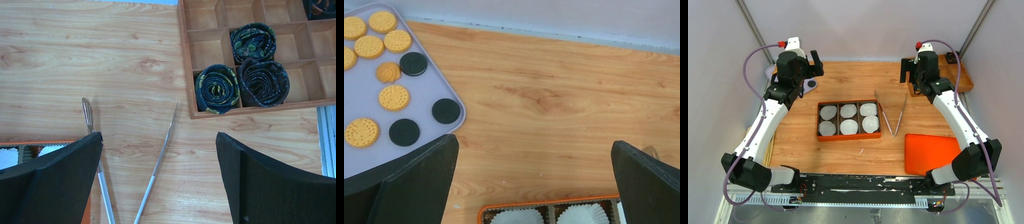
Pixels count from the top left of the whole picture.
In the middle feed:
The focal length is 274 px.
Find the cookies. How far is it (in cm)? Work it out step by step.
Position in the image: (370, 46)
Opposite edges: (354, 47), (384, 47)
Span in the image = 384 − 354 = 30 px
True span ≈ 5.1 cm
Depth = focal length × true span / span in the image = 274 × 5.1 / 30 = 46.6 cm
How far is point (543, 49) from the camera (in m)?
0.577
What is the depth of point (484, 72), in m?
0.527
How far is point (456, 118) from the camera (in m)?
0.469
